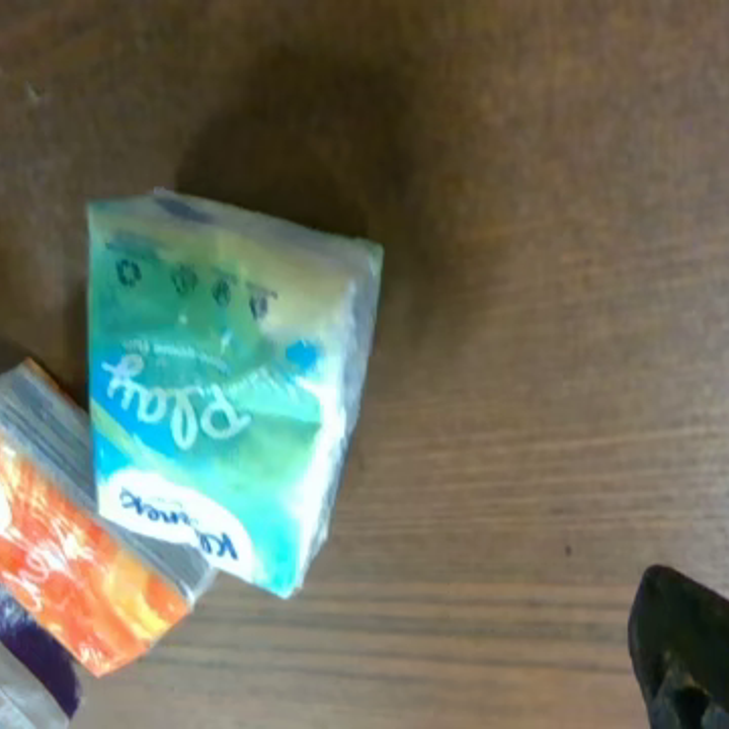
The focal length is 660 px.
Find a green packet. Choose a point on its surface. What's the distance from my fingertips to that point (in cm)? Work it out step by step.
Where the fingertips would meet: at (296, 604), depth ≈ 9.5 cm
Green packet: at (233, 292), depth ≈ 11.0 cm
Ahead = object depth - fingertip depth = 11.0 - 9.5 = 1.5 cm
Right of the fingertips ≈ -1.1 cm
Down from the fingertips ≈ -4.7 cm
Distance = sqrt(ahead^2 + right^2 + down^2) = sqrt(1.5^2 + (-1.1)^2 + (-4.7)^2) = 5.1 cm
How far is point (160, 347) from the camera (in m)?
0.117
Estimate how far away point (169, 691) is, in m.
0.219
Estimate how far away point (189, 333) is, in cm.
11.5
